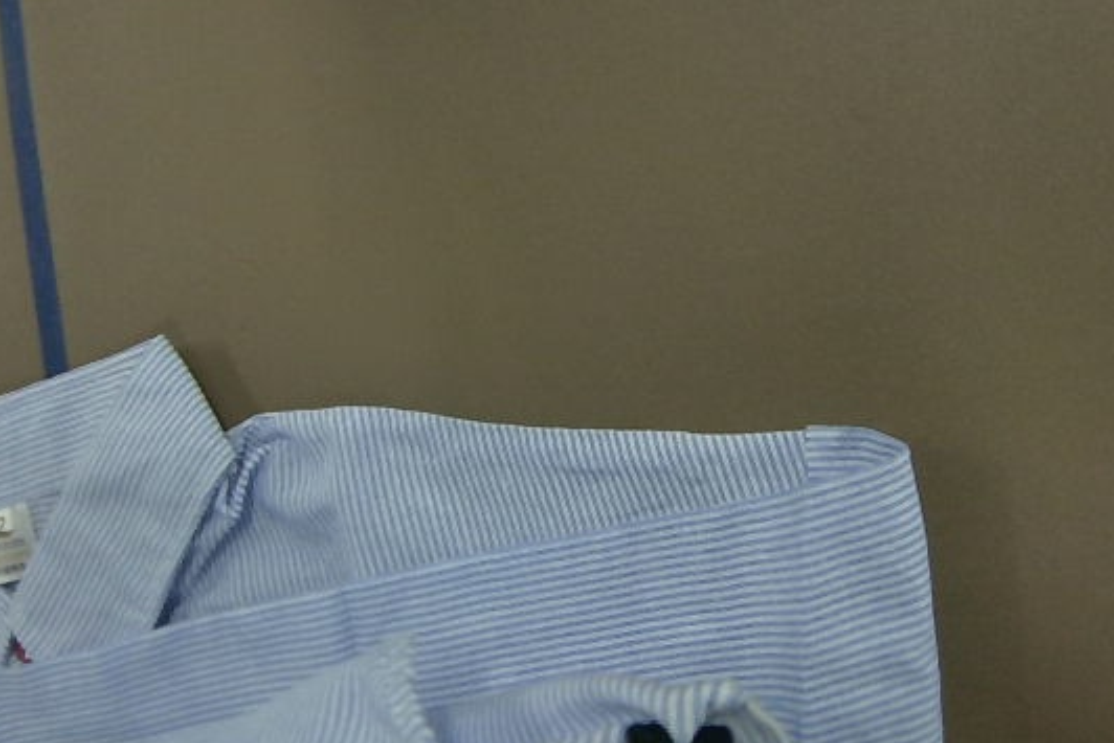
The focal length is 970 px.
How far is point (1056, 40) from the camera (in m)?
0.244
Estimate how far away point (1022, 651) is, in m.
0.240
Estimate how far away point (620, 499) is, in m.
0.267
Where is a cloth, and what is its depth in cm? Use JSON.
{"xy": [782, 584], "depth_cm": 25.1}
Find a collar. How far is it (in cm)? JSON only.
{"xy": [120, 438], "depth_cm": 30.9}
